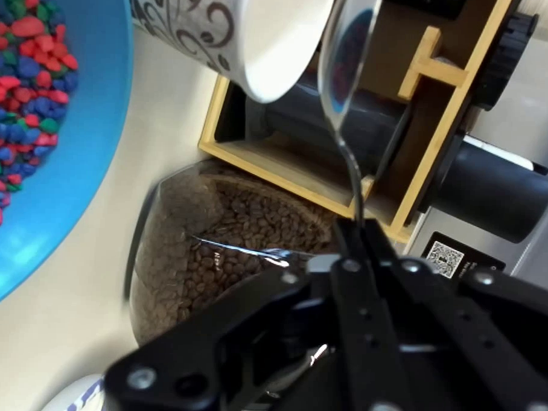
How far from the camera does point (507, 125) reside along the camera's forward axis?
0.427 metres

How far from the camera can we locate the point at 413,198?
0.337 metres

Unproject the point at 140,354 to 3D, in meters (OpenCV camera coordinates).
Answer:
(-0.027, 0.031, 0.091)

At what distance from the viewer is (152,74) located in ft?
0.993

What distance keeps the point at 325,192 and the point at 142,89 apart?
0.550ft

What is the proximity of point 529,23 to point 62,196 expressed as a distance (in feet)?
1.008

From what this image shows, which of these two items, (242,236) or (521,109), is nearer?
(242,236)

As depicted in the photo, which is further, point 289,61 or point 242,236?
point 242,236

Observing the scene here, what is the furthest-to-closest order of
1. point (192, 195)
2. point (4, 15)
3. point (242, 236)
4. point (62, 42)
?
point (192, 195) > point (242, 236) > point (62, 42) > point (4, 15)

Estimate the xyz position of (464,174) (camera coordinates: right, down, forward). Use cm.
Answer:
(14.9, -2.5, 34.8)

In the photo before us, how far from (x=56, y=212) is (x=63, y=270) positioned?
5.35 inches

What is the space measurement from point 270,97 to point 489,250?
0.347 meters

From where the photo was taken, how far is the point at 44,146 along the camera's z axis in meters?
0.189

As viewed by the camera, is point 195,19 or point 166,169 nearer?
point 195,19

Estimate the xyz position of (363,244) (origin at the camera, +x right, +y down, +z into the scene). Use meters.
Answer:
(0.029, 0.013, 0.145)

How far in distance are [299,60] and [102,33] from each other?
9.1cm

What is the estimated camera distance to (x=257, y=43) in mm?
175

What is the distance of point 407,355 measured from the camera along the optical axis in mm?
94

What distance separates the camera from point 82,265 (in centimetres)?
32.8

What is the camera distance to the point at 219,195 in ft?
1.158

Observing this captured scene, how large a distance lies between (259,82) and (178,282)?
7.10 inches

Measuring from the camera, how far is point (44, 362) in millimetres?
339

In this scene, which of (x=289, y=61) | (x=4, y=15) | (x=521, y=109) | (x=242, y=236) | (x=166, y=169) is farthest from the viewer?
(x=521, y=109)
